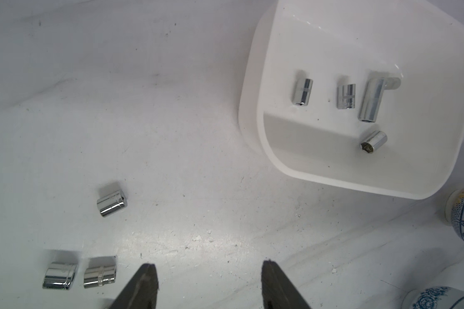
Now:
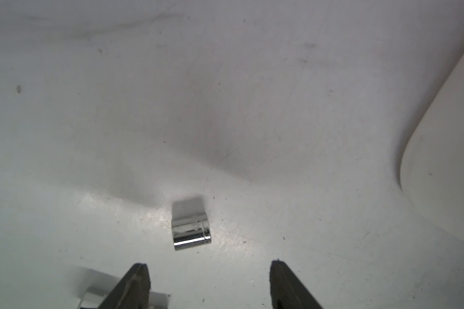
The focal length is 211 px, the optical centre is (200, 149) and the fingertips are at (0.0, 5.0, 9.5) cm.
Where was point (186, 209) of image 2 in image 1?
[107, 191]
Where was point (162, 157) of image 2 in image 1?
[82, 162]
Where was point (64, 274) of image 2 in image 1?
[33, 257]
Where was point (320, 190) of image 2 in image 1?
[196, 157]
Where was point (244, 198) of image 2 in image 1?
[146, 174]
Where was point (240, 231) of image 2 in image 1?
[150, 198]
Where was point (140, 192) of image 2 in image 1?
[73, 188]
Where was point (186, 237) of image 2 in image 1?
[107, 207]
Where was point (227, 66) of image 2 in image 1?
[108, 99]
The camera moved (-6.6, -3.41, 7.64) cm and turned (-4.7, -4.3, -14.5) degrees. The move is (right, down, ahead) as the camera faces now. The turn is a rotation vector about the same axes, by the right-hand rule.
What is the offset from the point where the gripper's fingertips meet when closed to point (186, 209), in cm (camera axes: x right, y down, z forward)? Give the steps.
Match in image 1: (107, 191)
Lens distortion: small
Corrected for the turn = (107, 191) rotated by (4.7, 4.3, 14.5) degrees = (121, 151)
Parallax in x = 121 − 186 = -65 px
Pixels from centre = 121 − 200 = -79 px
Depth = (focal length × move right − pixels from centre × move ahead) ÷ parallax = (211 × (-6.6) − (-79) × 7.64) ÷ (-65) = (-1392.6 − (-603.56)) ÷ (-65) = -789.04 ÷ (-65) = 12.1 cm
Right of the camera ≈ -0.8 cm
Down from the camera ≈ 3.2 cm
Offset = (right, down, depth) − fingertips = (-0.8, 3.2, 12.1) − (0.0, 5.0, 9.5) = (-0.8, -1.8, 2.6) cm
Is that point where the fingertips would close? no
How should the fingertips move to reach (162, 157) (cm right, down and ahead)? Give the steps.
Match in image 1: (82, 162)
Lens distortion: small
Corrected for the turn = (82, 162) rotated by (4.7, 4.3, 14.5) degrees = (104, 118)
Parallax in x = 104 − 162 = -58 px
Pixels from centre = 104 − 200 = -96 px
Depth = (focal length × move right − pixels from centre × move ahead) ÷ parallax = (211 × (-6.6) − (-96) × 7.64) ÷ (-58) = (-1392.6 − (-733.44)) ÷ (-58) = -659.16 ÷ (-58) = 11.4 cm
Right of the camera = (x − centre x) × depth ÷ focal length = (162 − 200) × 11.4 ÷ 211 = -2.1 cm
Down from the camera = (y − centre y) × depth ÷ focal length = (157 − 149) × 11.4 ÷ 211 = 0.4 cm
Offset = (right, down, depth) − fingertips = (-2.1, 0.4, 11.4) − (0.0, 5.0, 9.5) = (-2.1, -4.6, 1.9) cm
Is that point where the fingertips would close? no
